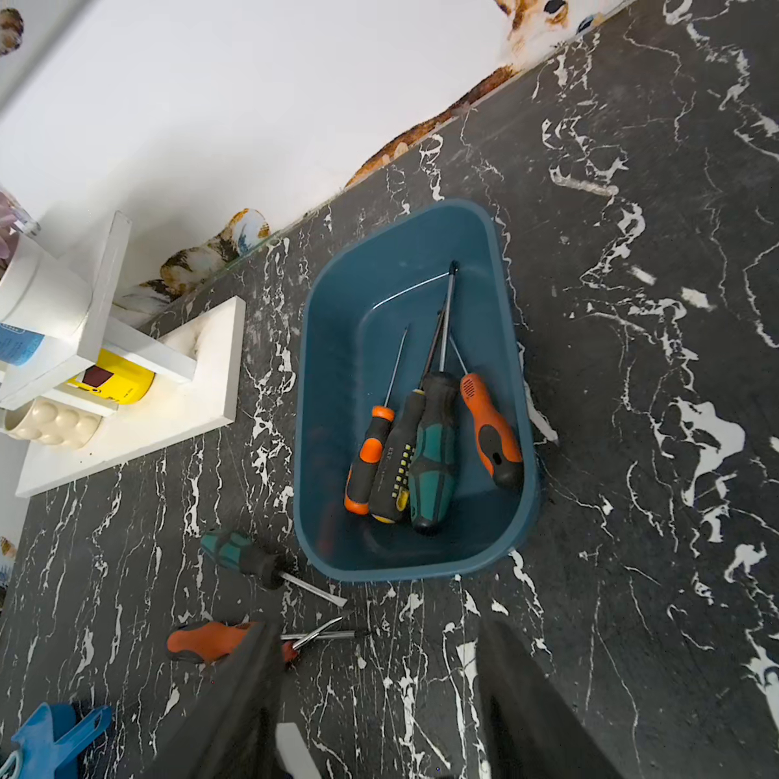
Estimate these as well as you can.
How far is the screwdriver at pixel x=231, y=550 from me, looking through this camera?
37.6 centimeters
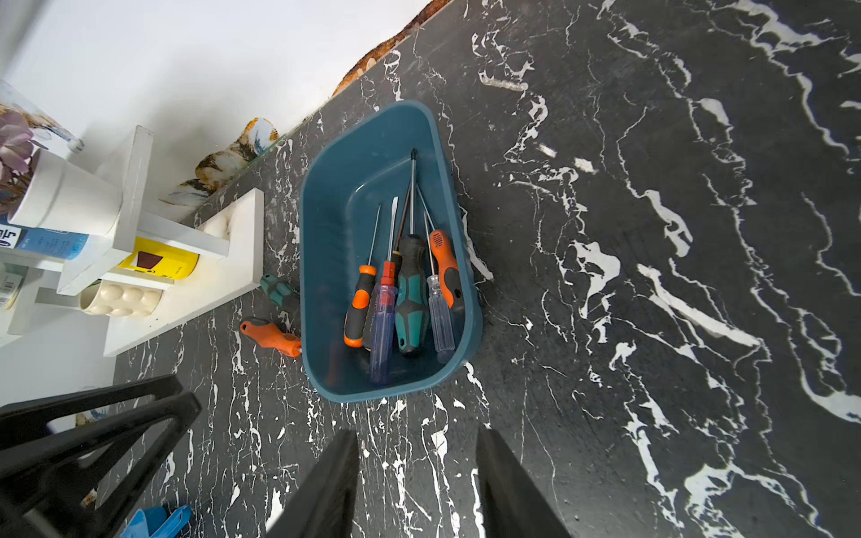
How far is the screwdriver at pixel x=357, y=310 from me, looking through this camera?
30.5 centimeters
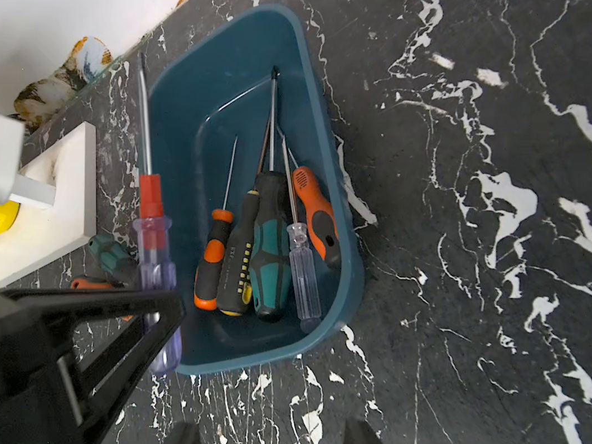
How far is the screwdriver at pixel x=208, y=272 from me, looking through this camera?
30.9 centimeters
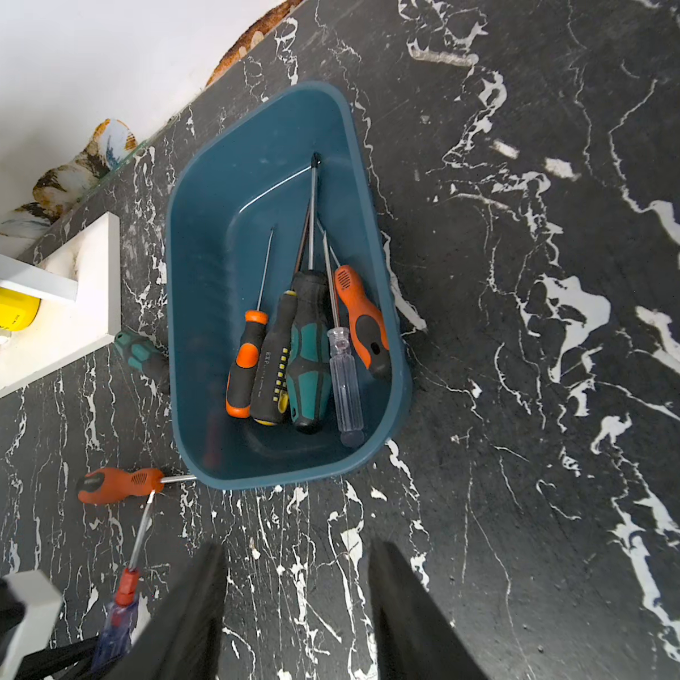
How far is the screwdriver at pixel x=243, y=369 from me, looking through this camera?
29.2 centimeters
